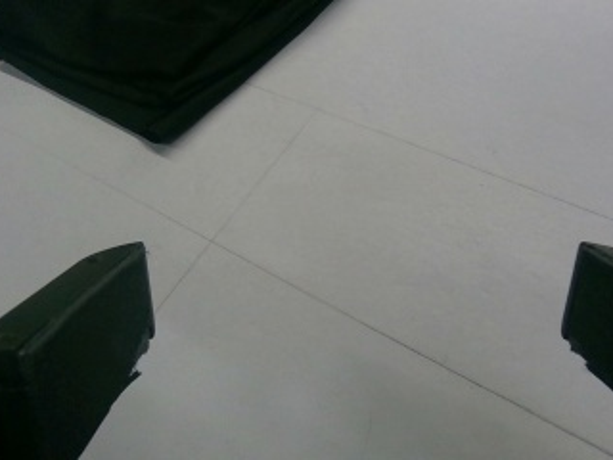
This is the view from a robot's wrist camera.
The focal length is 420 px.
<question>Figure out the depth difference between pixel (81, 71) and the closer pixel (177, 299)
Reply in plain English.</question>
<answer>Relative to pixel (177, 299), pixel (81, 71) is further back by 6.7 centimetres.</answer>
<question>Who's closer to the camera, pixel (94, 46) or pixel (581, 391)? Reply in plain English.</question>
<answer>Between pixel (94, 46) and pixel (581, 391), the one more in the foreground is pixel (581, 391).</answer>
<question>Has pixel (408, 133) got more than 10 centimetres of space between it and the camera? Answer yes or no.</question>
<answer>Yes.</answer>
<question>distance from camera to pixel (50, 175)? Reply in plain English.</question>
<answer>The estimated depth of pixel (50, 175) from the camera is 21.6 centimetres.</answer>
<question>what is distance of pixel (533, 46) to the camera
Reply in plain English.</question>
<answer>From the viewpoint of this photo, pixel (533, 46) is 23.9 centimetres away.</answer>
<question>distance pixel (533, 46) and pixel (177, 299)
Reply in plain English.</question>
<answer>Measured point to point, pixel (533, 46) and pixel (177, 299) are 24.0 centimetres apart.</answer>
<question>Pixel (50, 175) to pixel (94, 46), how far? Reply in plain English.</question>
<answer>From pixel (50, 175) to pixel (94, 46) it is 8.3 centimetres.</answer>
